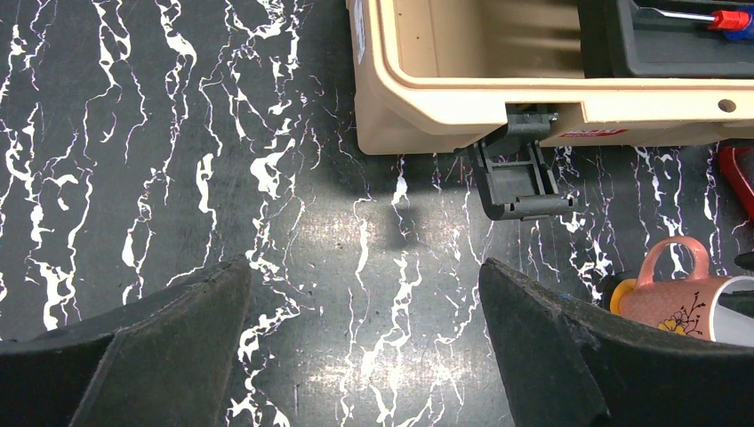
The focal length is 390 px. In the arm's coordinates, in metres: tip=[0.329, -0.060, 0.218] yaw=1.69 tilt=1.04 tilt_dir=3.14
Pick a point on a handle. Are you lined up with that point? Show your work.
Handle: pixel (700, 273)
Where the gripper would land if it went straight down: (319, 269)
Offset right in the picture: about 0.316 m
Offset up in the picture: about -0.004 m
Picture right, in the arm's axes = (cos(yaw), sin(yaw)) = (cos(1.69), sin(1.69)) = (-0.119, 0.993)
Picture up, in the arm's axes = (-sin(yaw), cos(yaw)) = (-0.993, -0.119)
Move = offset right * picture right + offset up * picture up = 0.316 * (-0.119, 0.993) + (-0.004) * (-0.993, -0.119) = (-0.034, 0.314) m
Goal = tip + move = (0.329, -0.060) + (-0.034, 0.314) = (0.295, 0.254) m
Length of the move = sqrt((-0.034)^2 + 0.314^2) = 0.316 m
Lined up (within 0.02 m)? 0.316 >= 0.02, so no
